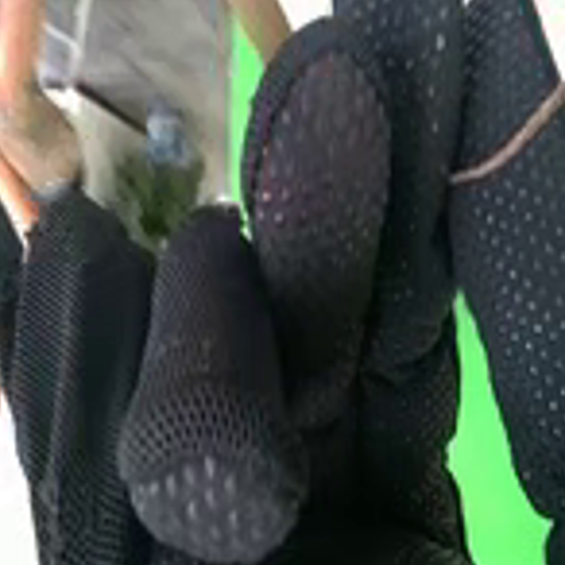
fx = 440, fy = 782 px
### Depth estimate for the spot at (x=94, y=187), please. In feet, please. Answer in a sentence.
The distance between the lens and the spot at (x=94, y=187) is 9.5 feet.

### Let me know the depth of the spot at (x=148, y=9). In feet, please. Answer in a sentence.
The scene depth at the spot at (x=148, y=9) is 7.1 feet.

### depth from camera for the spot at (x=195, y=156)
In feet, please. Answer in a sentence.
Seen from the camera, the spot at (x=195, y=156) lies at a depth of 10.3 feet.

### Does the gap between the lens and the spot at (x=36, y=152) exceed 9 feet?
no

